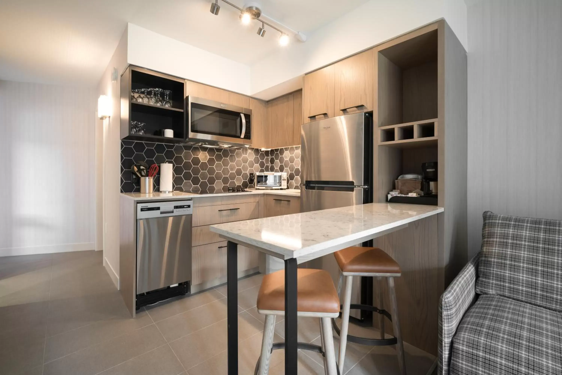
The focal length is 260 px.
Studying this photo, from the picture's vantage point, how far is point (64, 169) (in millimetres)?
3992

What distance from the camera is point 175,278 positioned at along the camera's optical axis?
7.81 feet

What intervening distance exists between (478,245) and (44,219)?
213 inches

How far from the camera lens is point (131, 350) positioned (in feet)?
5.59

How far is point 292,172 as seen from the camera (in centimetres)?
346

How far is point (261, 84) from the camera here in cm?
313

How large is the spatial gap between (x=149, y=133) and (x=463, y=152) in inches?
117

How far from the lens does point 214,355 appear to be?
1647 mm

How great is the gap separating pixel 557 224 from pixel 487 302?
577mm

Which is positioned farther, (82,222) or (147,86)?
(82,222)

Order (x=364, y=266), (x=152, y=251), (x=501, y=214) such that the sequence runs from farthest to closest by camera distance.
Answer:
(x=152, y=251)
(x=501, y=214)
(x=364, y=266)

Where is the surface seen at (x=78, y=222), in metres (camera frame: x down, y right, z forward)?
(0.54, -3.18, 4.09)

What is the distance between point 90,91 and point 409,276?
504cm

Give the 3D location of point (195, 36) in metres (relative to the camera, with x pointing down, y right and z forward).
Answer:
(-1.51, -0.86, 2.62)

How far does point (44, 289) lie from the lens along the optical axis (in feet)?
8.63

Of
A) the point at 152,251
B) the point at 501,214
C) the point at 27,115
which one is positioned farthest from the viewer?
the point at 27,115

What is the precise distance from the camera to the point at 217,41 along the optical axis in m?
2.71

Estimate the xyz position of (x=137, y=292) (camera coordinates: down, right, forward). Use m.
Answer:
(0.87, -1.19, 2.15)

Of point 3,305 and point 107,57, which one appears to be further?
point 107,57

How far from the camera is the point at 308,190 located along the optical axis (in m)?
2.42

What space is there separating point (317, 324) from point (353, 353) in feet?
1.26

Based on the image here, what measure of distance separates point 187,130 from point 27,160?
2914mm
